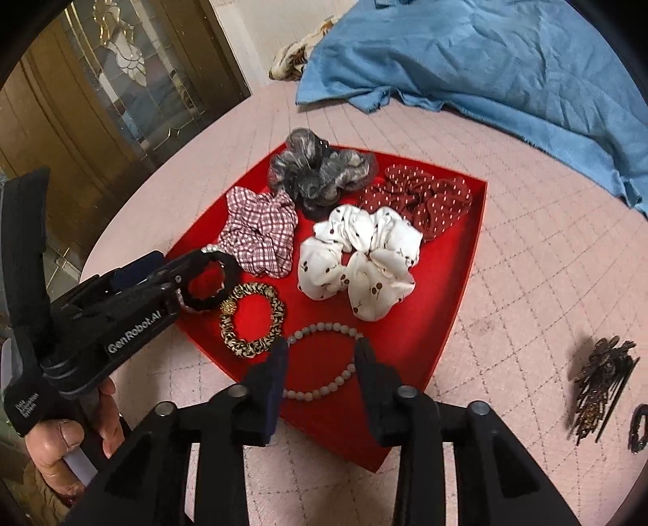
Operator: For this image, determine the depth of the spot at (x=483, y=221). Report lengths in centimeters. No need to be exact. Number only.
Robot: 19
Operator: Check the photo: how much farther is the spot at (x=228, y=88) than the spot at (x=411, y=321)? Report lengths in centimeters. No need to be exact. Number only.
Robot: 64
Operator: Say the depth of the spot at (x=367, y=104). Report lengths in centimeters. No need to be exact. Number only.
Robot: 35
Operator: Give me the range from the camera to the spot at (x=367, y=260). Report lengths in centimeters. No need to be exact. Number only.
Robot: 16
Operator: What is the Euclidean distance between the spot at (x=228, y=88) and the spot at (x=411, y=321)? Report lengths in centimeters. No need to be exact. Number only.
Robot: 117
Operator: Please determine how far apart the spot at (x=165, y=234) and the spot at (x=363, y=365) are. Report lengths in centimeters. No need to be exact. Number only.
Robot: 32
